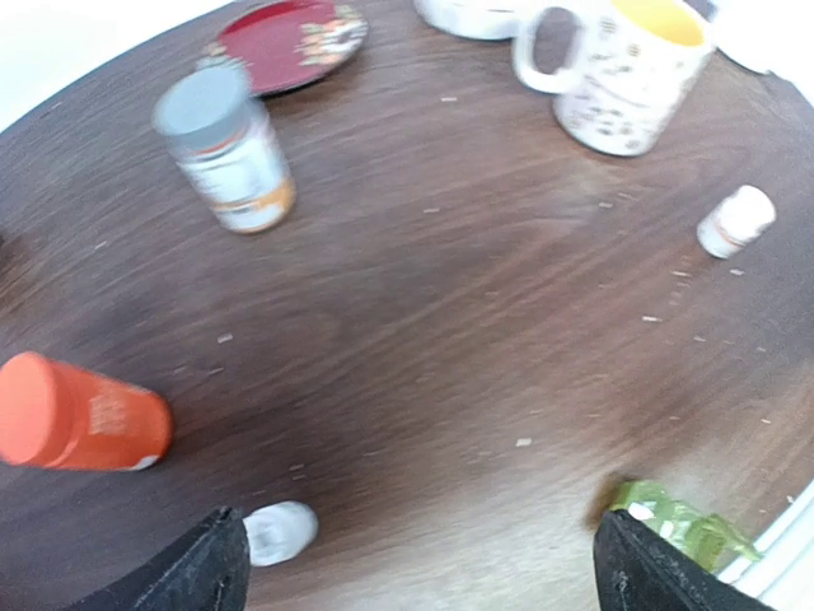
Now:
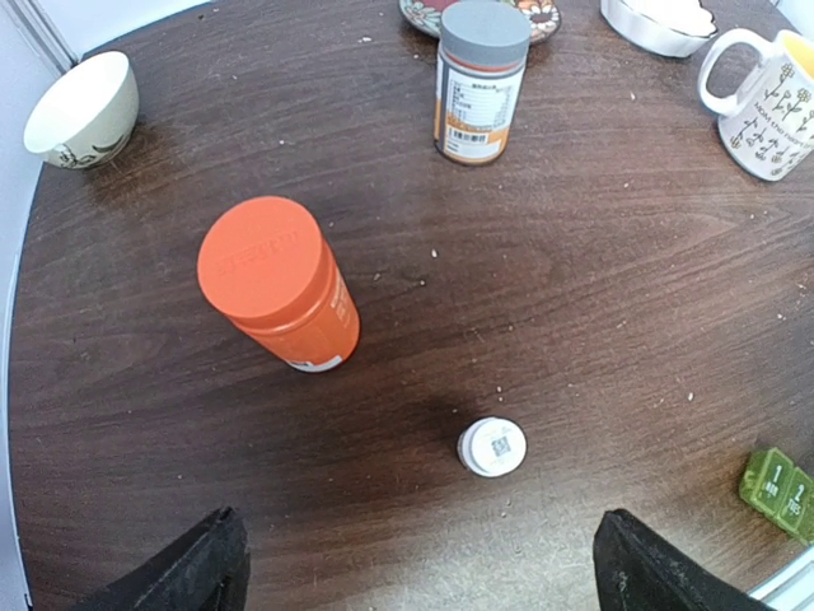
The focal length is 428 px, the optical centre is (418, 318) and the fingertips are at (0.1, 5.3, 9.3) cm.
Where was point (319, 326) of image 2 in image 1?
[89, 450]
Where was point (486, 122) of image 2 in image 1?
[242, 195]
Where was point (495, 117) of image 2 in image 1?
[248, 188]
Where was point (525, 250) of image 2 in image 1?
[311, 315]
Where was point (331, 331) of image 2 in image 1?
[112, 447]
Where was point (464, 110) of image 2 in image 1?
[215, 191]
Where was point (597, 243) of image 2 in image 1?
[392, 289]
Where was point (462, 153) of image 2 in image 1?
[241, 225]
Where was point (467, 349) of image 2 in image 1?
[262, 431]
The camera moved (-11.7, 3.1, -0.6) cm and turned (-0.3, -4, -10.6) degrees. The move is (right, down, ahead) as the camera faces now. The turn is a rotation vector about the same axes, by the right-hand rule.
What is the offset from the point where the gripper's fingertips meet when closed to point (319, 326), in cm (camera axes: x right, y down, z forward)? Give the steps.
Match in image 1: (89, 450)
Lens distortion: too large to triangulate
Estimated depth ≈ 18.3 cm
Right of the camera = (x - centre x) × depth / focal length = (319 - 418) × 18.3 / 428 = -4.2 cm
Down from the camera = (y - centre y) × depth / focal length = (326 - 318) × 18.3 / 428 = 0.3 cm
Offset = (right, down, depth) - fingertips = (-4.2, 0.3, 18.3) - (0.1, 5.3, 9.3) = (-4.3, -5.0, 9.0) cm
If I closed now, would that point be between the fingertips? no
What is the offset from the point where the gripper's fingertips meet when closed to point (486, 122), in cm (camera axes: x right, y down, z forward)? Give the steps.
Match in image 1: (242, 195)
Lens distortion: too large to triangulate
Estimated depth ≈ 24.8 cm
Right of the camera ≈ 4.3 cm
Down from the camera ≈ -12.3 cm
Offset = (right, down, depth) - fingertips = (4.3, -12.3, 24.8) - (0.1, 5.3, 9.3) = (4.2, -17.6, 15.5) cm
If I closed now, would that point be between the fingertips? no
